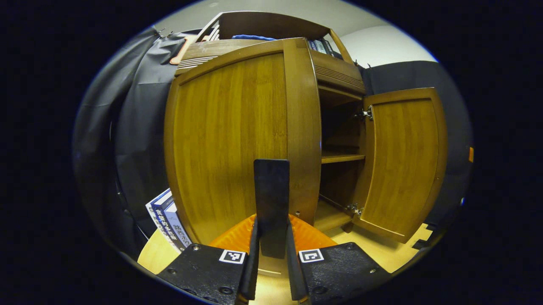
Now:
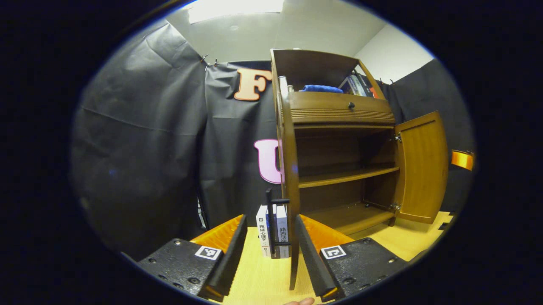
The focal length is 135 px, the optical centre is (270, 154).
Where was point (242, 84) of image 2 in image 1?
[183, 49]
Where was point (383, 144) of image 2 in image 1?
[345, 121]
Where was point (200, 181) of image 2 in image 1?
[115, 157]
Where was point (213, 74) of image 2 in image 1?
[160, 44]
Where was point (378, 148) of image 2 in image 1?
[336, 127]
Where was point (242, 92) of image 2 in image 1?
[180, 55]
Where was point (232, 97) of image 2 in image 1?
[167, 62]
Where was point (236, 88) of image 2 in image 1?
[175, 53]
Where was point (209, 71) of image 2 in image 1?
[159, 41]
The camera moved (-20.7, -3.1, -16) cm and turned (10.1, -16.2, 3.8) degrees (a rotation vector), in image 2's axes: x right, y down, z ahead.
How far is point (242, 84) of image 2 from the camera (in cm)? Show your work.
Same point in image 1: (183, 49)
Lens distortion: too large to triangulate
Estimated depth ~ 81.4 cm
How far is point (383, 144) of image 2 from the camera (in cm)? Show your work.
Same point in image 1: (345, 121)
Lens distortion: too large to triangulate
Estimated depth ~ 53.0 cm
